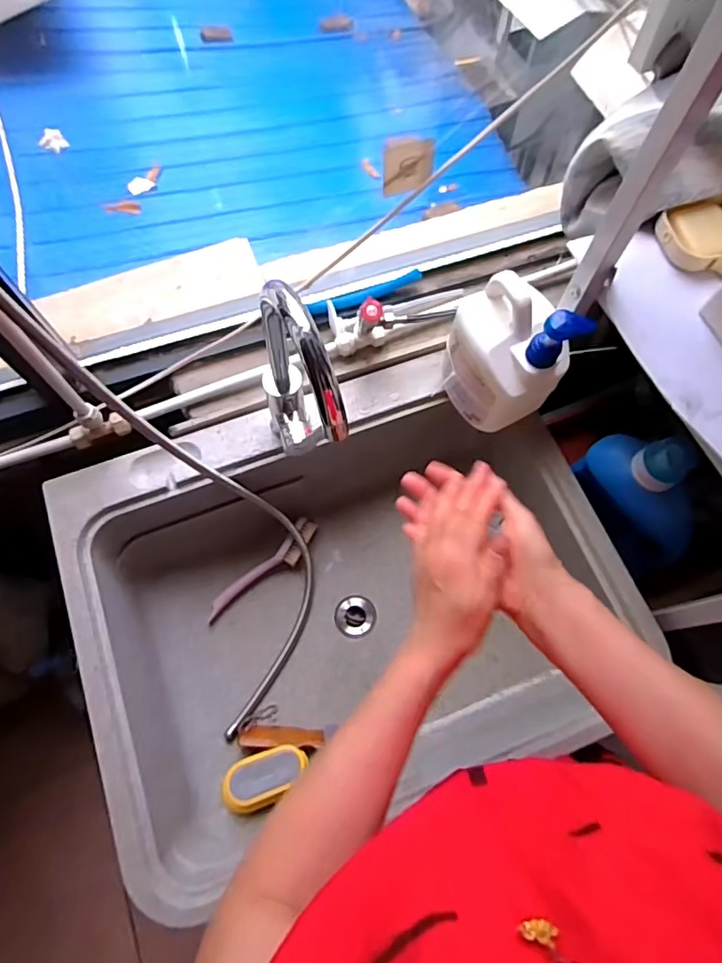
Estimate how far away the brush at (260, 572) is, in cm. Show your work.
Opposite edges: (209, 626), (316, 524)
Physical span parallel to the image plane: about 23.8 cm
Span in pixels = sqrt((316 - 209)^2 + (626 - 524)^2) = 148 px
Focal length: about 540 px
Distance from the camera = focal length * physical span / span in pixels = 540 * 23.8 / 148 = 86.8 cm
